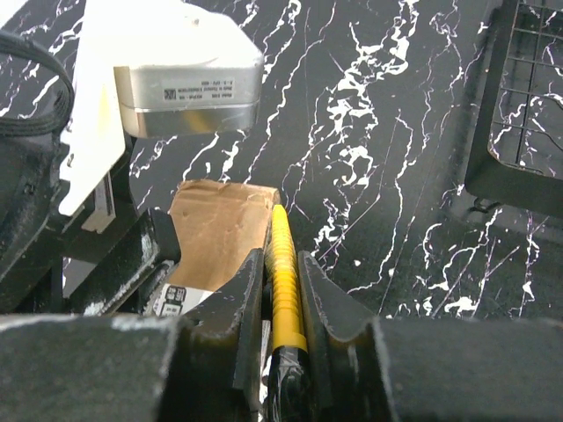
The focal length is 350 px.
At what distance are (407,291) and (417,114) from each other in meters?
0.167

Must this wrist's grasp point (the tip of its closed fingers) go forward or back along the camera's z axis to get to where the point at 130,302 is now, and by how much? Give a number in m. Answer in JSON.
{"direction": "back", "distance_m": 0.029}

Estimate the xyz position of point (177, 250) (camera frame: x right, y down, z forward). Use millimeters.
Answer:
(-35, 11, 112)

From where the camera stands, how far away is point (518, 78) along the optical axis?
0.321 m

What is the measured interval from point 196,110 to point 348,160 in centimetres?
22.2

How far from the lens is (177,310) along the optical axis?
0.206 metres

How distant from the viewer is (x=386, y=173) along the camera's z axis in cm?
30.3

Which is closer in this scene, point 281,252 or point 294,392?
point 294,392

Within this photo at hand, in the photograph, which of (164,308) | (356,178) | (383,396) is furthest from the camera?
(356,178)

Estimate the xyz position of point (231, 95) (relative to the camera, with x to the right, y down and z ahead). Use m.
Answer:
(-0.017, -0.038, 0.110)

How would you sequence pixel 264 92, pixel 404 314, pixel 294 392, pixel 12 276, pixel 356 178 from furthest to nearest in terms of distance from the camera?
pixel 264 92
pixel 356 178
pixel 404 314
pixel 12 276
pixel 294 392

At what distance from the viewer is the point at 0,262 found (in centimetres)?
10.9

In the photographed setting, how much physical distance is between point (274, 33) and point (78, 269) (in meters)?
0.321

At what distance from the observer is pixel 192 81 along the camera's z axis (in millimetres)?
102

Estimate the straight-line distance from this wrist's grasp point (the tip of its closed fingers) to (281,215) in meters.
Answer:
0.029

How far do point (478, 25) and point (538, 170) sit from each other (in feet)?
0.576

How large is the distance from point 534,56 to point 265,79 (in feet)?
0.817

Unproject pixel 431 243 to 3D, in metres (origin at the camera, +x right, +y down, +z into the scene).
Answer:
(0.117, 0.023, 0.273)

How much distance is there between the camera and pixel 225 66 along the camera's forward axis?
103 millimetres

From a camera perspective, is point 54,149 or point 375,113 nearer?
point 54,149

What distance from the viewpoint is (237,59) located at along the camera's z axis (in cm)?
10.3

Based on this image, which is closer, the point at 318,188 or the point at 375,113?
the point at 318,188

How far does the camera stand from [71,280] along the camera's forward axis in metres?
0.306

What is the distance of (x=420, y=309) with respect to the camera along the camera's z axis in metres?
0.255

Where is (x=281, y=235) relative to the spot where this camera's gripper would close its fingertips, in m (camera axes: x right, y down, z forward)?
(0.000, -0.010, 0.003)

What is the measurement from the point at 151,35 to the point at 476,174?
0.230 metres

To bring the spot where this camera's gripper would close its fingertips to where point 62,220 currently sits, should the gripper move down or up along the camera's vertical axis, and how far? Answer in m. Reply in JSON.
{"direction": "up", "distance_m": 0.018}
